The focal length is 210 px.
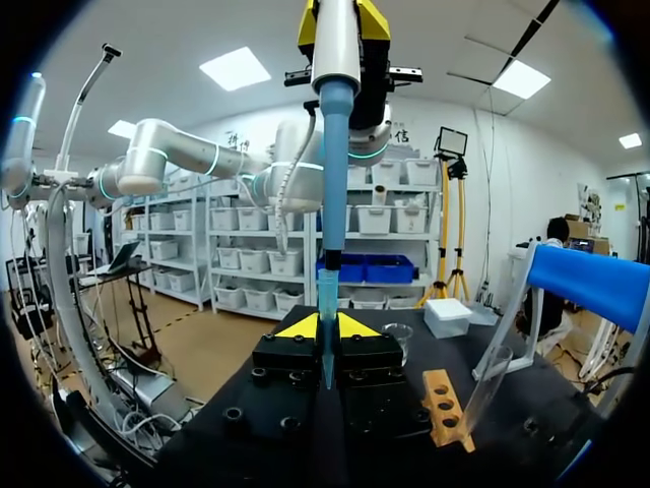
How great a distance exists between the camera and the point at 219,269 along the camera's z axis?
2.109 metres

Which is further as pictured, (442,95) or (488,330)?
(442,95)

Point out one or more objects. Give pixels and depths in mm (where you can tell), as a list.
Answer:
- test tube [488,390]
- pipette [333,103]: 85 mm
- rack [445,407]

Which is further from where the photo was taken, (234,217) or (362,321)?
(234,217)

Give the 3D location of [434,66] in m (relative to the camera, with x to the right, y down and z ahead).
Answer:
(1.046, -1.699, 1.433)

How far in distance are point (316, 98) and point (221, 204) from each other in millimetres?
1808

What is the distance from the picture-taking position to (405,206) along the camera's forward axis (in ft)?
5.553

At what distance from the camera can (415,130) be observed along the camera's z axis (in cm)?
215.4

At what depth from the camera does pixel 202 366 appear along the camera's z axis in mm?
1195

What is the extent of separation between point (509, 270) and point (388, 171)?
2.080 m

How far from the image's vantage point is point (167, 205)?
9.069 ft

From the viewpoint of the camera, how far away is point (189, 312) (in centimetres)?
205.3

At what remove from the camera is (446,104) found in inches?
80.42

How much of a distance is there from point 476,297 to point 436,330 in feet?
7.527

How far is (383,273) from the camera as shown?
5.702 ft

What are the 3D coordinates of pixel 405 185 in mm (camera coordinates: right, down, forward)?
(653, -440, 1717)

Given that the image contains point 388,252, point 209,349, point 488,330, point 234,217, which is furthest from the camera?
point 388,252

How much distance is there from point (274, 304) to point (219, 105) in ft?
8.770
